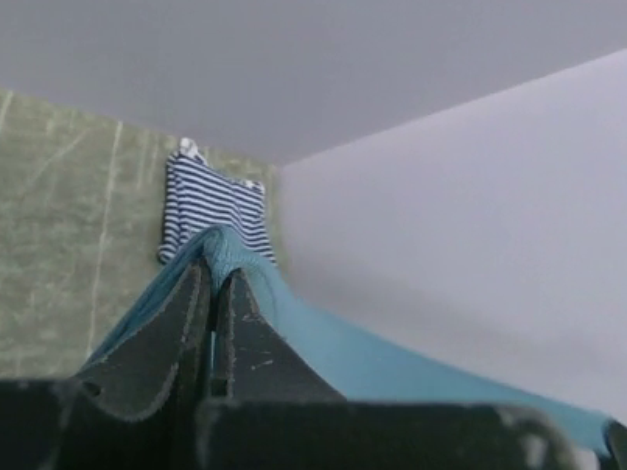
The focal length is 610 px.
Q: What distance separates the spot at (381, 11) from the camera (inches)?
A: 23.3 inches
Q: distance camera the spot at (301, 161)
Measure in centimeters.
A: 101.0 centimeters
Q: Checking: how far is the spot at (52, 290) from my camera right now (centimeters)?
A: 59.4 centimeters
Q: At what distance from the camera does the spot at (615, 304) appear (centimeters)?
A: 76.6 centimeters
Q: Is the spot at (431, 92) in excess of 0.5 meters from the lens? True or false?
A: true
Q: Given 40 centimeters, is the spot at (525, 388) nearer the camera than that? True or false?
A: false
